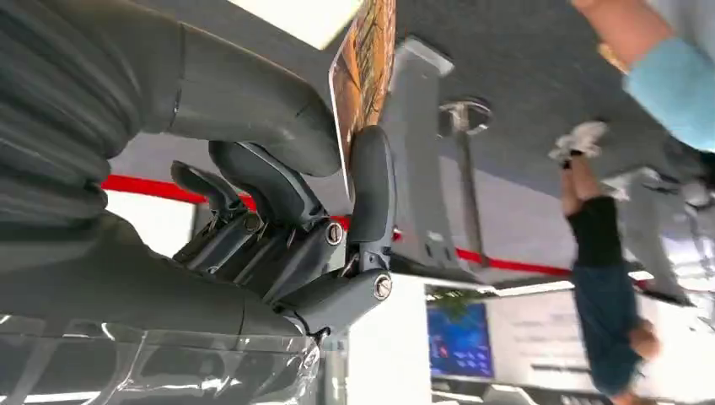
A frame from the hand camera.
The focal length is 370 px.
**Question:** How far does the camera sit from point (x=608, y=340)?
**Answer:** 1.87 meters.

**Question:** How far into the scene is point (x=602, y=306), counting from the camera?
**Answer:** 1.91 meters.

**Question:** Distance of point (x=586, y=174) relative to point (x=602, y=306)?
**Answer:** 0.81 meters.

**Question:** hey which is further back, point (x=586, y=174) or point (x=371, y=318)
**Answer:** Point (x=371, y=318).

**Question:** Is point (x=607, y=305) farther from the camera than point (x=642, y=180), or is it the other way around?
**Answer:** Point (x=642, y=180).

**Question:** I'd like the distance from the camera to point (x=663, y=267).
**Answer:** 2.38 meters.

**Question:** What's the spatial distance between point (x=371, y=318) and point (x=642, y=180)?
**Answer:** 2.37 meters.

